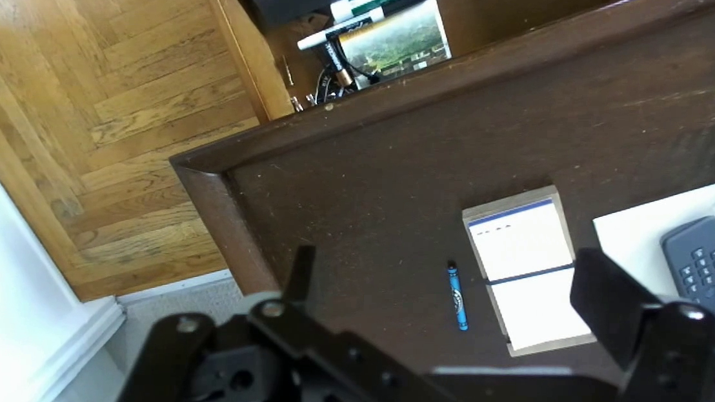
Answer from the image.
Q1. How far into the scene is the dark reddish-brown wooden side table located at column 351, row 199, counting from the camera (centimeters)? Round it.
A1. 44 centimeters

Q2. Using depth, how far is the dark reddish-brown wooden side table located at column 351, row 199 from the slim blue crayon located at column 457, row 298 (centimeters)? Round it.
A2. 14 centimeters

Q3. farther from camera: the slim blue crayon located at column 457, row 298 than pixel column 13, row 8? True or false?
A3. false

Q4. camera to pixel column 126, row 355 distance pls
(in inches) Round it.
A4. 61 inches

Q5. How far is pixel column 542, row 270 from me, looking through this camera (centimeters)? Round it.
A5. 41 centimeters

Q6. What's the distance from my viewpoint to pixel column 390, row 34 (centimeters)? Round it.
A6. 47 centimeters

